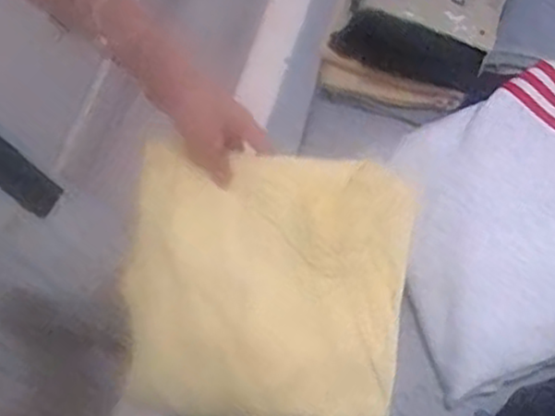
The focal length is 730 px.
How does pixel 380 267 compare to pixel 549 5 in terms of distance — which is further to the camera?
pixel 549 5

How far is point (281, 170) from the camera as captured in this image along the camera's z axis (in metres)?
0.676

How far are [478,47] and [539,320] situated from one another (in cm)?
29.1

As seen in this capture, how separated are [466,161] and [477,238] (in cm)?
8.2

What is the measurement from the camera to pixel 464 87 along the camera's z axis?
2.560 ft

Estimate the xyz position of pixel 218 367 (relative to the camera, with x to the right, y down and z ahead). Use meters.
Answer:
(-0.050, 0.142, 0.669)

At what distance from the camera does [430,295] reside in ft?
2.306

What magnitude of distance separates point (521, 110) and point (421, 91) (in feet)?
0.385

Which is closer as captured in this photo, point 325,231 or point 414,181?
point 325,231

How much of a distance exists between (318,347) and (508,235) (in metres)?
0.215

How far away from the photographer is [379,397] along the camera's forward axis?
2.098 ft

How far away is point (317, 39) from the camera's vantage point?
83.0 cm

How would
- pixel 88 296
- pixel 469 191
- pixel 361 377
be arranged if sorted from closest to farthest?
pixel 361 377 → pixel 469 191 → pixel 88 296

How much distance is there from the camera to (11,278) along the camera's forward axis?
0.723 meters

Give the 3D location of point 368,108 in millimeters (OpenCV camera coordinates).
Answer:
(105, -114, 837)

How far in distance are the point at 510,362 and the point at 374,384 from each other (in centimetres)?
13.1

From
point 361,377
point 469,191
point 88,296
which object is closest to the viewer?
point 361,377

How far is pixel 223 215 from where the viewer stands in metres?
0.683

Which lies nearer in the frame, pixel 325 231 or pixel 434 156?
pixel 325 231

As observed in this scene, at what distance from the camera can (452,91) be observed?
2.582 feet

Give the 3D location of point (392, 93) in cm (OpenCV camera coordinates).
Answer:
(12.8, -12.8, 81.3)

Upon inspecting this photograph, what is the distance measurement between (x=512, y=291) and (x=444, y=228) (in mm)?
94

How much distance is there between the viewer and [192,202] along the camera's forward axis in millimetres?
685
